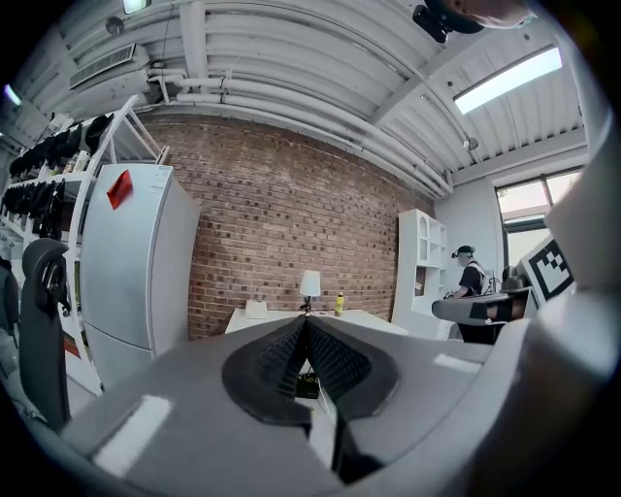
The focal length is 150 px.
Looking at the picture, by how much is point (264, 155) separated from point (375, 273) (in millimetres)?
1716

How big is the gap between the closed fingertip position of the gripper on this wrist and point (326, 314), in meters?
1.277

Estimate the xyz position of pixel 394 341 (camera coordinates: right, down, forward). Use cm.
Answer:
(4.7, 5.2, 6.5)

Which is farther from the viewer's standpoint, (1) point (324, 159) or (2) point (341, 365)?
(1) point (324, 159)

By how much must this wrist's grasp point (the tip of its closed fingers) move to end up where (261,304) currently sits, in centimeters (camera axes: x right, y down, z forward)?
(-37.7, 40.1, 98.4)

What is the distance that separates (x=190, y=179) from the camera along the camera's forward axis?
3.238 feet

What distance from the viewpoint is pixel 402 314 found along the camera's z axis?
1.491 meters

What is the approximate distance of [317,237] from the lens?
4.493ft

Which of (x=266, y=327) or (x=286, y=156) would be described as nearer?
(x=266, y=327)

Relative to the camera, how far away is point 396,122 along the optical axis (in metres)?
1.353

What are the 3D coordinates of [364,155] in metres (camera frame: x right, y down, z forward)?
(0.729, -1.186, 1.658)

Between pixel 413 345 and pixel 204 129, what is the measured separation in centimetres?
188.1

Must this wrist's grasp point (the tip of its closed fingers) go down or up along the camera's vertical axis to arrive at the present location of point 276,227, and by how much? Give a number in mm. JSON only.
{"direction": "up", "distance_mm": 221}

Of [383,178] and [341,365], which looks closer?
[341,365]

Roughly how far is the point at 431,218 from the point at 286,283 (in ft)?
6.823

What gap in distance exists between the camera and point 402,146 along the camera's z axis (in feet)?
4.412

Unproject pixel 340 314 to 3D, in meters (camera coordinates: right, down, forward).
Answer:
(0.280, 0.595, 1.203)

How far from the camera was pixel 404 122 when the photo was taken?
1.330m

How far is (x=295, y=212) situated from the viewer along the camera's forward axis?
1306mm

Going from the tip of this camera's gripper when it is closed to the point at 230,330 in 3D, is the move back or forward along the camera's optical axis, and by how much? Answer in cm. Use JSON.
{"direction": "forward", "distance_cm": 59.9}

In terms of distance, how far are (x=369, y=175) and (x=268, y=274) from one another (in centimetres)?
169.9

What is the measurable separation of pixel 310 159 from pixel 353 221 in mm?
807

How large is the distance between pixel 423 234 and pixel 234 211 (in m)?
2.119

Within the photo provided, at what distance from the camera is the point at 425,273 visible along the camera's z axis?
1921mm

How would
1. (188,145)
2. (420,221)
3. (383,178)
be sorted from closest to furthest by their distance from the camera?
(188,145), (420,221), (383,178)

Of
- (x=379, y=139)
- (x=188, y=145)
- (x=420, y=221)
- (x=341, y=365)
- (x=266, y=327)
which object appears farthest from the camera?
(x=420, y=221)

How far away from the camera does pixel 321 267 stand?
1363 mm
